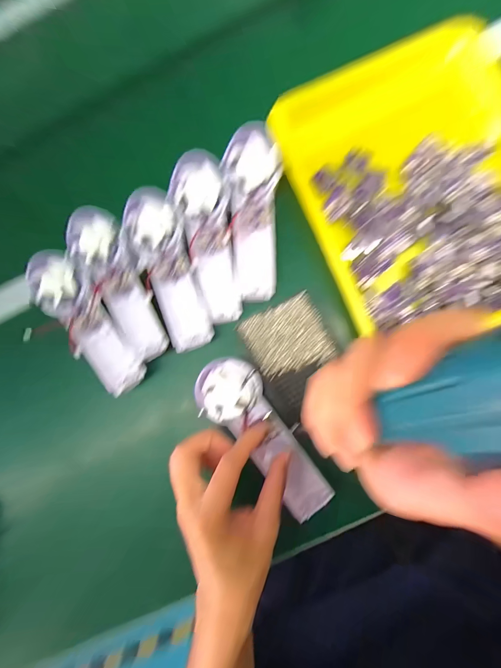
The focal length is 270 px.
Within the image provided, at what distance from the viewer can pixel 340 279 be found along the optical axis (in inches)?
11.62

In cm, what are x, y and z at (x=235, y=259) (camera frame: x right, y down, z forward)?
(-1.7, -8.5, 30.9)

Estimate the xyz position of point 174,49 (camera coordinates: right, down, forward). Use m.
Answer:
(-0.181, -0.678, 0.641)

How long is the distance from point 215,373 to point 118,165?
0.53 m

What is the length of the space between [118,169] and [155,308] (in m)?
0.44

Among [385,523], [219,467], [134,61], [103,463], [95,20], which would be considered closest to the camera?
[219,467]

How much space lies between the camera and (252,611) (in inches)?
8.21

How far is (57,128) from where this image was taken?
17.60 inches

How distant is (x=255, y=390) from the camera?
11.08 inches

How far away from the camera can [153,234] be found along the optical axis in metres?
0.30

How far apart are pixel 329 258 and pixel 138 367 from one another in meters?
0.24

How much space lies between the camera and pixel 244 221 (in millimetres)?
310

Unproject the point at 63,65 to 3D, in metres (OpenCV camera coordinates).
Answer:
(-0.316, -0.455, 0.455)

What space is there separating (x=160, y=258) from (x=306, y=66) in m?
0.95

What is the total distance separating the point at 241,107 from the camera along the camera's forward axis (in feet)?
2.64

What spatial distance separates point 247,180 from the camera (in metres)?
0.30

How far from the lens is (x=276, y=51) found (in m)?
0.79

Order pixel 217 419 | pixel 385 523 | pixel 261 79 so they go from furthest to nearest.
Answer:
pixel 261 79 > pixel 385 523 > pixel 217 419

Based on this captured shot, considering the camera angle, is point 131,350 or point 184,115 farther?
point 184,115

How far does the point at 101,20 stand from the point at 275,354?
0.74 metres

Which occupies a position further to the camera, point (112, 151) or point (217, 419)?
point (112, 151)

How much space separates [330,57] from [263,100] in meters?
0.25

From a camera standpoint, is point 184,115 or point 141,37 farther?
point 184,115
